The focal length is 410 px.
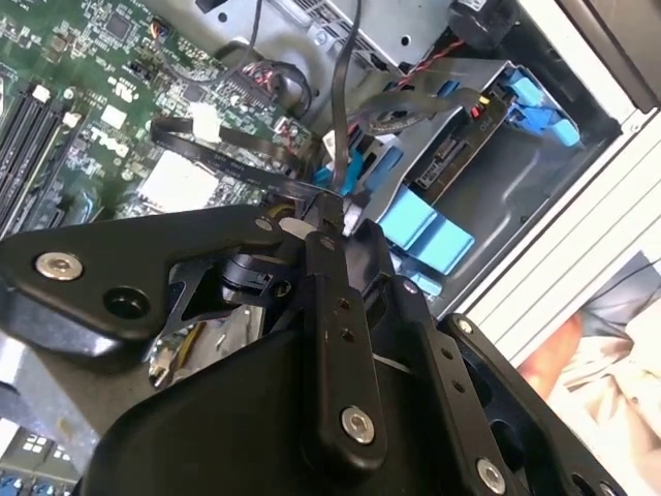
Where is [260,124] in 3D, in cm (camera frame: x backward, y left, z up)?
(-30.3, 5.1, 9.1)

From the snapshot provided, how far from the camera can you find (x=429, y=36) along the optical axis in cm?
22.4

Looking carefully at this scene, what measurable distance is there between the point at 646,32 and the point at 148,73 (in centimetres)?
27.9

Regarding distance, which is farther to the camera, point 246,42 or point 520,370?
point 520,370

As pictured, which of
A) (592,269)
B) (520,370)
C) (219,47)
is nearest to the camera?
(219,47)

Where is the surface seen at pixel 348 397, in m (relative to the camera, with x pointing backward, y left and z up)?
(-0.069, -0.003, -0.025)

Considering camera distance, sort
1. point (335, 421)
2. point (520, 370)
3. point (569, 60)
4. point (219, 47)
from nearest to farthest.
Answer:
point (335, 421)
point (569, 60)
point (219, 47)
point (520, 370)

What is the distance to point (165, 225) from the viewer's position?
90 millimetres

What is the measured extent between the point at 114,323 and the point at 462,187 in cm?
25.5

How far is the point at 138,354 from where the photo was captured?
0.218 feet

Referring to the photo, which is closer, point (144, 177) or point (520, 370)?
point (144, 177)

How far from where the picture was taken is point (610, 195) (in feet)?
1.370

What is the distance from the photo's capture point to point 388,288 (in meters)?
0.118

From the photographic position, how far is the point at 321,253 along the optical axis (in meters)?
0.111

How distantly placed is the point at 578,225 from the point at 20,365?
480 mm

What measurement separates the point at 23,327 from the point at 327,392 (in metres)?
0.049

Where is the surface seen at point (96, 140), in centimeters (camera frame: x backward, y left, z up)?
(-28.7, 16.5, 7.6)

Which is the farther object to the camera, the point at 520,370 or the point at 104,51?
the point at 520,370

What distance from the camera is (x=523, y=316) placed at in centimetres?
47.3

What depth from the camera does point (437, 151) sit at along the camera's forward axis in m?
0.204

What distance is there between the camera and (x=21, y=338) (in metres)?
0.064

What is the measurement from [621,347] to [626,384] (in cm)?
6.3

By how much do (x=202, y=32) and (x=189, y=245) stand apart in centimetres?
25.0
